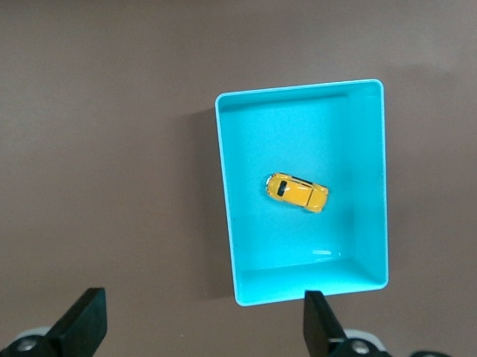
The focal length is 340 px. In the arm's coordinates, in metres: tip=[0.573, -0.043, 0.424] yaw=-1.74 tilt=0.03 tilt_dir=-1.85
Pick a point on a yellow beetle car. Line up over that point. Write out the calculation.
Yellow beetle car: at (289, 188)
Spot straight below the gripper: (213, 180)
Error right in the picture ≈ 0.125 m
Error up in the picture ≈ -0.011 m
Picture right, in the arm's axes = (cos(yaw), sin(yaw)) = (cos(-1.74), sin(-1.74)) = (-0.168, -0.986)
Picture up, in the arm's axes = (-sin(yaw), cos(yaw)) = (0.986, -0.168)
Move = error right * picture right + error up * picture up = 0.125 * (-0.168, -0.986) + (-0.011) * (0.986, -0.168) = (-0.032, -0.121) m
Goal = tip + move = (0.573, -0.043) + (-0.032, -0.121) = (0.541, -0.164) m
Length of the move = sqrt((-0.032)^2 + (-0.121)^2) = 0.125 m
Lined up before moving (within 0.02 m)? 0.125 >= 0.02, so no
